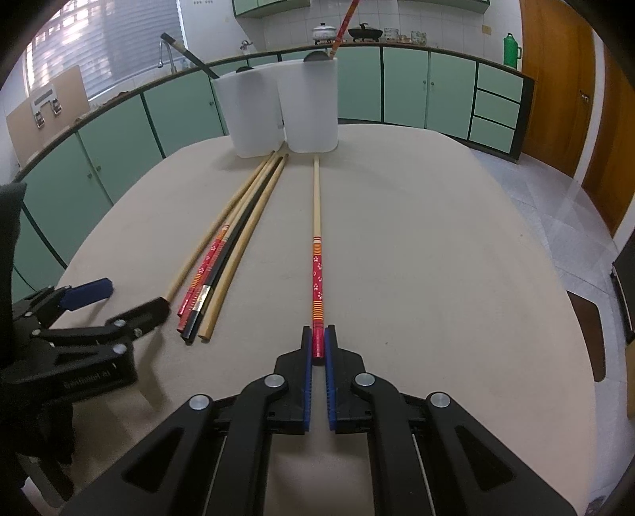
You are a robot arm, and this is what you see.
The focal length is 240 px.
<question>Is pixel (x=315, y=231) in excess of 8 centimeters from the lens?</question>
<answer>Yes</answer>
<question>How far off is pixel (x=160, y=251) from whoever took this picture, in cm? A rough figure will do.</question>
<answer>Around 19 centimeters</answer>
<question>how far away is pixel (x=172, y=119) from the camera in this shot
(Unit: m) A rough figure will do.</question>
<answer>Around 1.06 meters</answer>
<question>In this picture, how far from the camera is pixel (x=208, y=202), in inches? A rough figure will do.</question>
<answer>Around 9 inches</answer>
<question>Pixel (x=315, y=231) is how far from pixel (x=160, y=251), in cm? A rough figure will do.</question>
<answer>Around 15 centimeters</answer>
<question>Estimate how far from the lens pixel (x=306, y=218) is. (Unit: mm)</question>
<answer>Around 198 millimeters</answer>
